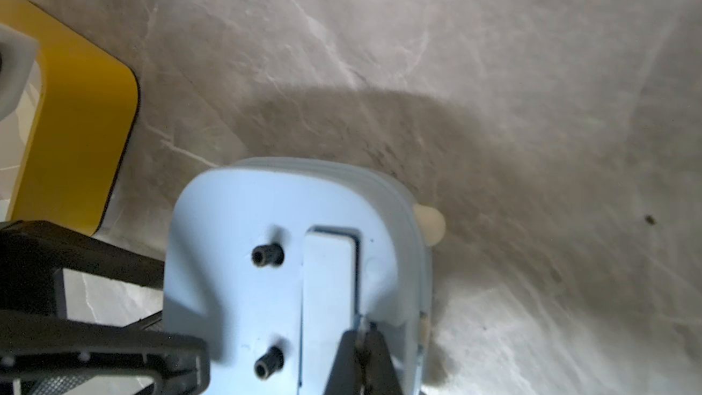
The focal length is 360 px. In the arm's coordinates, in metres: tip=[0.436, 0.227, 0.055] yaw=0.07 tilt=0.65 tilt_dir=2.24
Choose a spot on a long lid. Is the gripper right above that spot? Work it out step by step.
Long lid: pixel (329, 299)
Going straight down, the gripper lands at: (406, 297)
Gap right in the image ≈ -0.009 m
Gap up in the image ≈ 0.011 m
Image right, in the arm's axes = (cos(yaw), sin(yaw)) = (cos(0.07), sin(0.07)) = (0.998, 0.070)
Image up, in the arm's axes = (-sin(yaw), cos(yaw)) = (-0.070, 0.998)
Move = gap right × image right + gap up × image up = -0.009 × (0.998, 0.070) + 0.011 × (-0.070, 0.998) = (-0.010, 0.010) m
Target = tip + move = (0.436, 0.227) + (-0.010, 0.010) = (0.426, 0.237) m
Length of the move = √((-0.010)² + 0.010²) = 0.014 m
Lined up (within 0.02 m)? 0.014 < 0.02, so yes
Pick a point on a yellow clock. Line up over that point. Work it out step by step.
Yellow clock: pixel (67, 103)
Going straight down, the gripper lands at: (406, 297)
Gap right in the image ≈ -0.148 m
Gap up in the image ≈ 0.071 m
Image right, in the arm's axes = (cos(yaw), sin(yaw)) = (cos(0.07), sin(0.07)) = (0.998, 0.070)
Image up, in the arm's axes = (-sin(yaw), cos(yaw)) = (-0.070, 0.998)
Move = gap right × image right + gap up × image up = -0.148 × (0.998, 0.070) + 0.071 × (-0.070, 0.998) = (-0.153, 0.060) m
Target = tip + move = (0.436, 0.227) + (-0.153, 0.060) = (0.283, 0.287) m
Length of the move = √((-0.153)² + 0.060²) = 0.164 m
Lined up before moving (within 0.02 m)? 0.164 ≥ 0.02, so no
